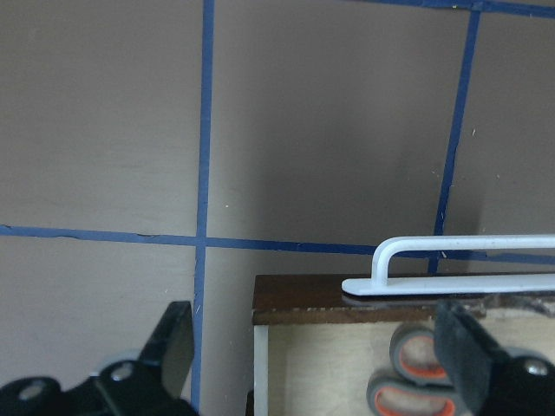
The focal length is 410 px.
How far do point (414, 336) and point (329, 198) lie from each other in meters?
0.152

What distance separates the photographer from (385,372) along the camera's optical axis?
0.317 meters

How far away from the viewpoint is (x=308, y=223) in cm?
40.9

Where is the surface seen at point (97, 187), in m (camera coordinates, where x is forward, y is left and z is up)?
(0.395, 0.182, 0.019)

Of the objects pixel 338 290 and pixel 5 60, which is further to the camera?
pixel 5 60

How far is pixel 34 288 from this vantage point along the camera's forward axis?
0.414m

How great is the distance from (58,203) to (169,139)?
0.419 feet

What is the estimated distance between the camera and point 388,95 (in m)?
0.387

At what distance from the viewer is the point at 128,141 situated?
0.387m

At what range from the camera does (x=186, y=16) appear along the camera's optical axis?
1.203 ft

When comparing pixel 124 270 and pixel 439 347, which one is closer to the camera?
pixel 439 347

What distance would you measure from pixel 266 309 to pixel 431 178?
246mm

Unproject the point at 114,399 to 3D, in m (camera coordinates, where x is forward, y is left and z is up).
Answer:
(0.088, 0.037, -0.042)

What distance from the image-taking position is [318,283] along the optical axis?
0.274 m

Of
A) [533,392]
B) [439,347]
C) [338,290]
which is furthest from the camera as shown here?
[338,290]

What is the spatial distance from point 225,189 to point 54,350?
25.3 centimetres

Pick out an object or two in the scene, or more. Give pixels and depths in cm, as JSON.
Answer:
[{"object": "handle", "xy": [460, 243], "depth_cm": 26.7}]

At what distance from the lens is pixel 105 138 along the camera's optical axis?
1.266 feet
